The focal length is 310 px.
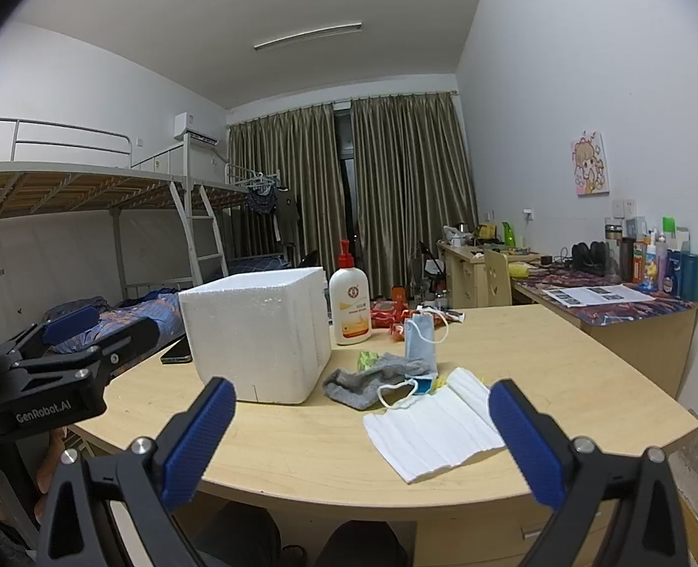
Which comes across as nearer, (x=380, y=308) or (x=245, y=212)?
(x=380, y=308)

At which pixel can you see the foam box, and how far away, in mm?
(257,337), 366 mm

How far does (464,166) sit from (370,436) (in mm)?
3853

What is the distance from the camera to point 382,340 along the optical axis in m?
0.59

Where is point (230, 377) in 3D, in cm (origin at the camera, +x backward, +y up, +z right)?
(-38.4, -12.8, -16.4)

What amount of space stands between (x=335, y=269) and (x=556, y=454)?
13.011 feet

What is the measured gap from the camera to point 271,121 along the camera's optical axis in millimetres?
3820

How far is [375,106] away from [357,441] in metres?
4.13

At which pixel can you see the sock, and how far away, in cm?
[369,382], 36.8 cm

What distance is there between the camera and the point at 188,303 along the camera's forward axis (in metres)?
0.37

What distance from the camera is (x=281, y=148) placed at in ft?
12.65

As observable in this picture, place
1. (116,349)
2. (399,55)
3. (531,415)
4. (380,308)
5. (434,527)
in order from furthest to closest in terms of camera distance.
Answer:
1. (399,55)
2. (380,308)
3. (434,527)
4. (116,349)
5. (531,415)

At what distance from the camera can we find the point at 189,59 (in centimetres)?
239.3

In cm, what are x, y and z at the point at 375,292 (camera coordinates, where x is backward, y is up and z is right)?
(-394.5, -11.9, 34.4)

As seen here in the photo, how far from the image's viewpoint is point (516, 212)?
218.5 cm

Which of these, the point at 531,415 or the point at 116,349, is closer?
the point at 531,415

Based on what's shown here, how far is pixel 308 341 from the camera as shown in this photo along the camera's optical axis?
1.309 ft

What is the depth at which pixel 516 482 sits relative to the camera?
0.19 meters

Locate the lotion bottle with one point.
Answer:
[350, 307]

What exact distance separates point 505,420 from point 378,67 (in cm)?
426.5
